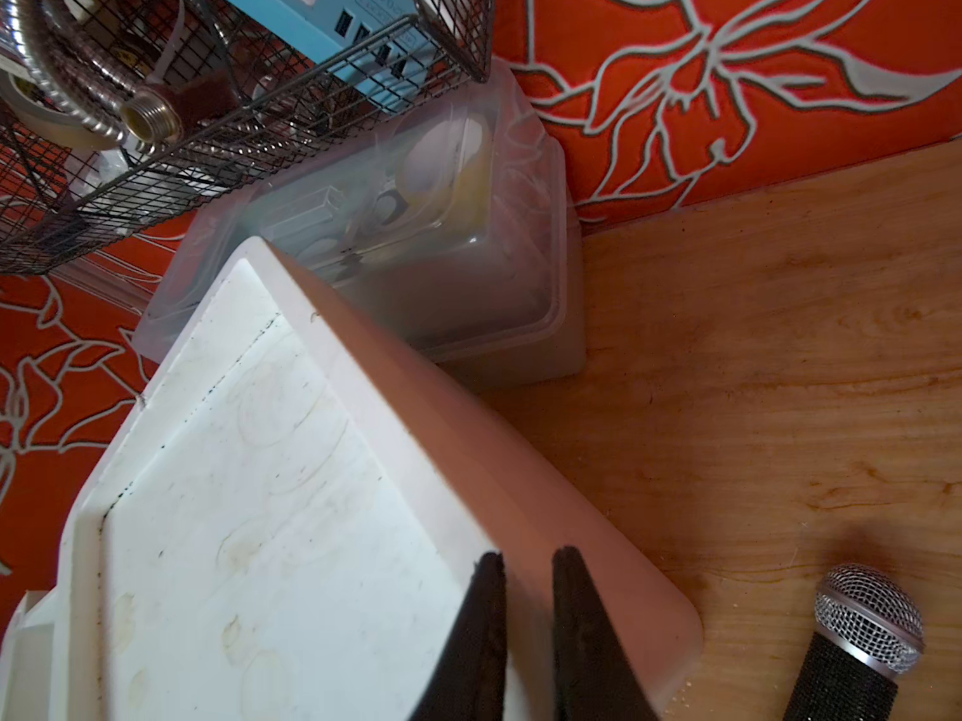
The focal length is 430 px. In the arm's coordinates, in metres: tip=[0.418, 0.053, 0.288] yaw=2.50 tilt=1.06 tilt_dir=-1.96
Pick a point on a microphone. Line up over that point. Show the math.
Microphone: at (866, 648)
Going straight down, the gripper lands at: (533, 575)
Error right in the picture ≈ 0.094 m
Error up in the picture ≈ -0.022 m
Picture right, in the arm's axes = (cos(yaw), sin(yaw)) = (cos(2.50), sin(2.50)) = (-0.801, 0.598)
Picture up, in the arm's axes = (-sin(yaw), cos(yaw)) = (-0.598, -0.801)
Move = error right × picture right + error up × picture up = 0.094 × (-0.801, 0.598) + (-0.022) × (-0.598, -0.801) = (-0.062, 0.074) m
Target = tip + move = (0.418, 0.053) + (-0.062, 0.074) = (0.356, 0.127) m
Length of the move = √((-0.062)² + 0.074²) = 0.097 m
Lined up to begin with (within 0.02 m)? 0.097 ≥ 0.02, so no
